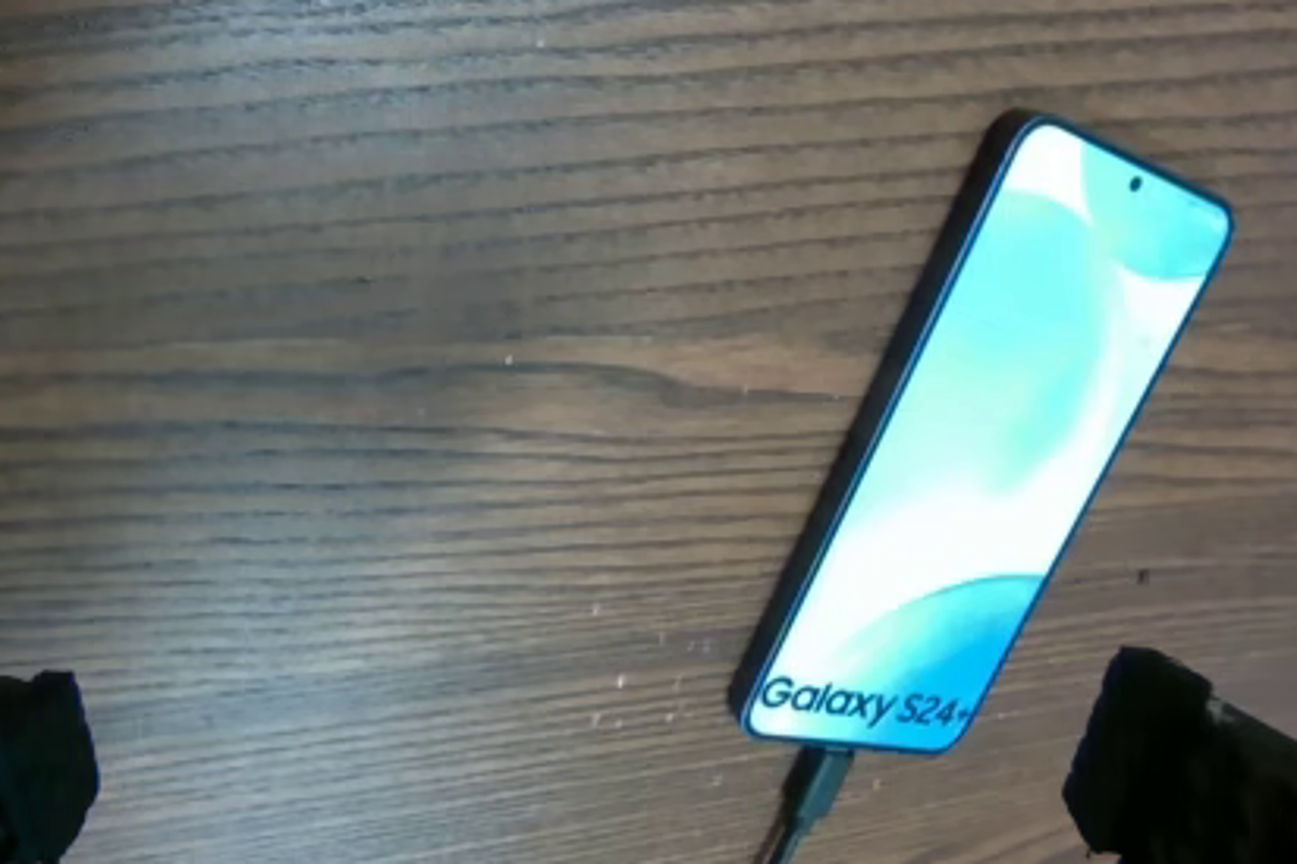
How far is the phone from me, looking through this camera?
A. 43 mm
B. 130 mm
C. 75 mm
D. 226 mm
D.

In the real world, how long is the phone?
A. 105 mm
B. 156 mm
B.

